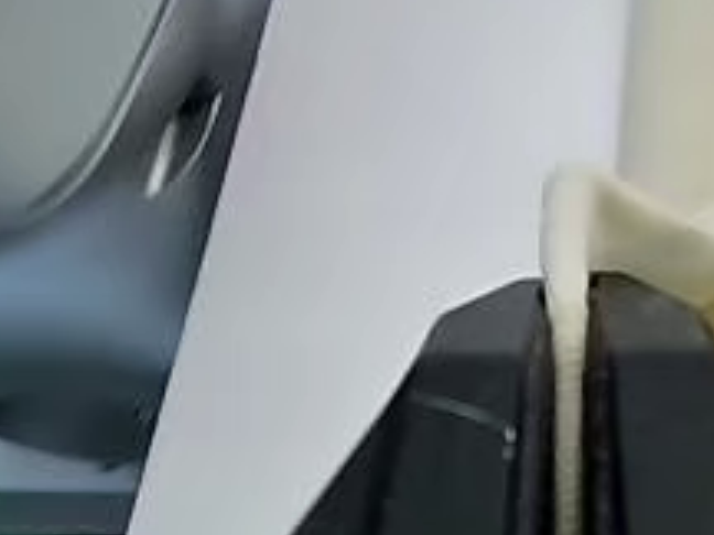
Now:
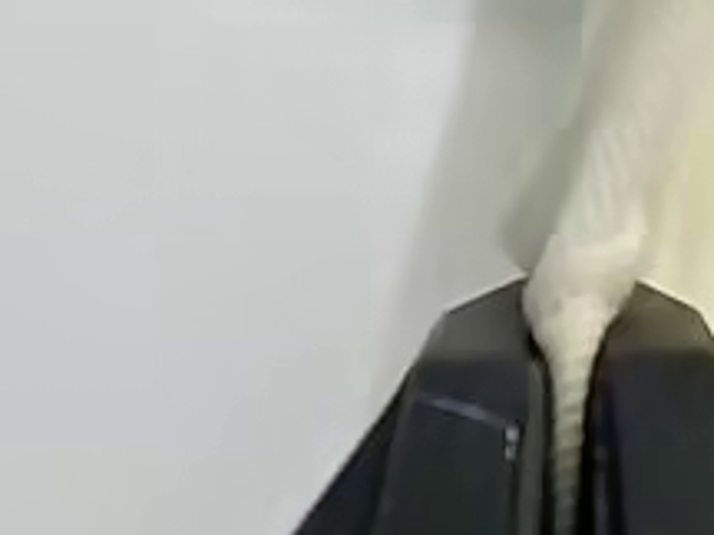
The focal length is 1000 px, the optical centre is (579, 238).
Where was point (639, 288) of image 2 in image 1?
on the gripper
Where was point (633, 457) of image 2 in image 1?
on the gripper
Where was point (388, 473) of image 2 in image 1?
on the gripper
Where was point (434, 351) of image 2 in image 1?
on the gripper
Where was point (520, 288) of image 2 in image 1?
on the gripper
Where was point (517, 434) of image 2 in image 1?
on the gripper
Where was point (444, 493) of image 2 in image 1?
on the gripper
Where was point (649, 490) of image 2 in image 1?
on the gripper
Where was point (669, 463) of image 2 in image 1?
on the gripper
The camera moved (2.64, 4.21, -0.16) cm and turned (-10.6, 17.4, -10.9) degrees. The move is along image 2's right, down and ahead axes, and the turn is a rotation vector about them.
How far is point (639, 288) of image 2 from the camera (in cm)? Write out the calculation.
In image 1: it moves with the camera, so can't triangulate
Estimated depth ≈ 8.3 cm
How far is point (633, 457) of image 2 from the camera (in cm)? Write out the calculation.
In image 1: it moves with the camera, so can't triangulate
Estimated depth ≈ 6.6 cm
